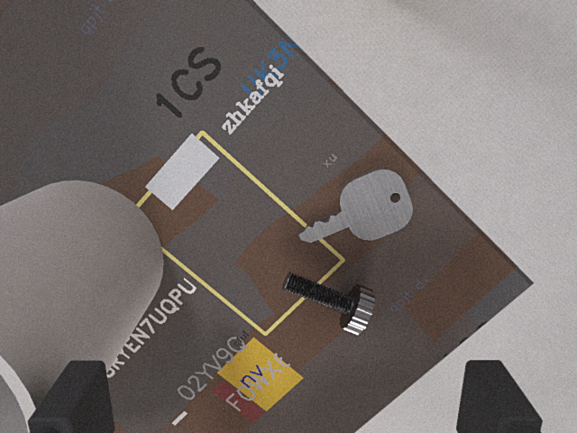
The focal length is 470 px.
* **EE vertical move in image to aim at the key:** up
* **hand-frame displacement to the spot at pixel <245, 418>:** left by 0.7 inches, down by 3.3 inches, forward by 3.4 inches
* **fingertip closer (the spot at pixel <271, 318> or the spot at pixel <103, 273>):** the spot at pixel <103, 273>
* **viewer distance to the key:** 7.2 inches
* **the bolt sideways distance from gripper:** right by 1.0 inches
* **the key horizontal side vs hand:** right
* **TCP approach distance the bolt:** 3.0 inches
